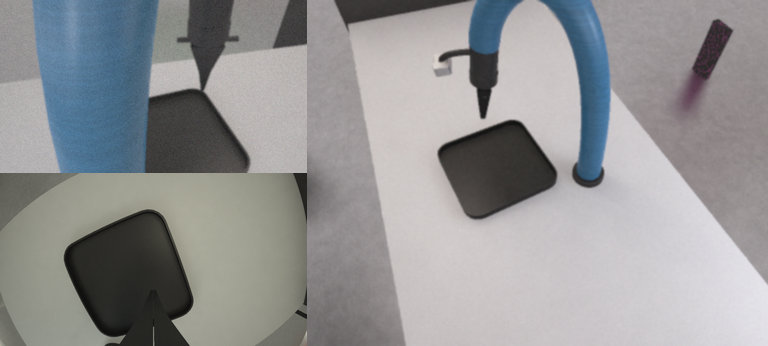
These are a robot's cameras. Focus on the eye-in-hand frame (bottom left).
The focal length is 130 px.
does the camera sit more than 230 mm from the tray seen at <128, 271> Yes.
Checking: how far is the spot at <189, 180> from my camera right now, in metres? 0.289 m.
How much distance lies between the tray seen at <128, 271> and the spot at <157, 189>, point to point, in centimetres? 21.6 cm.
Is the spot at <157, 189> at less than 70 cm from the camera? Yes.
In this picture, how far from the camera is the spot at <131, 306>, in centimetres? 32.1 cm.
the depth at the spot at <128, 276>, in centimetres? 31.1 cm.
